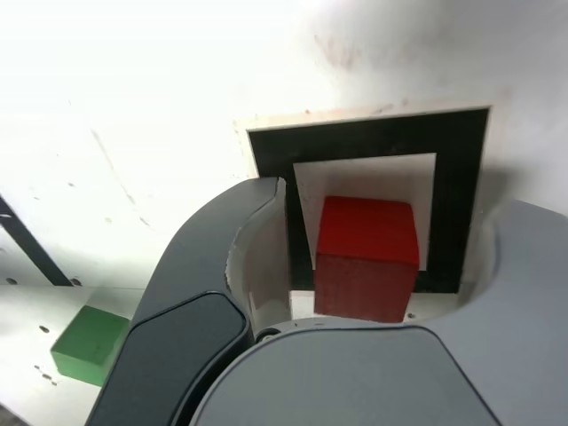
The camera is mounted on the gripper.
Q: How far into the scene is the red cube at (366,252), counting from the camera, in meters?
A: 0.137 m.
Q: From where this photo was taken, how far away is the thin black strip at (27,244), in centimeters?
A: 24.0 cm.
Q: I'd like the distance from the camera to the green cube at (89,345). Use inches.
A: 10.0 in.
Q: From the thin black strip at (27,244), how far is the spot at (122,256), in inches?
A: 2.9 in.
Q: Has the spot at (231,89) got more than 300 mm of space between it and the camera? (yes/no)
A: No.
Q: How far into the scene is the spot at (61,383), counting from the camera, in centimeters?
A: 39.6 cm.
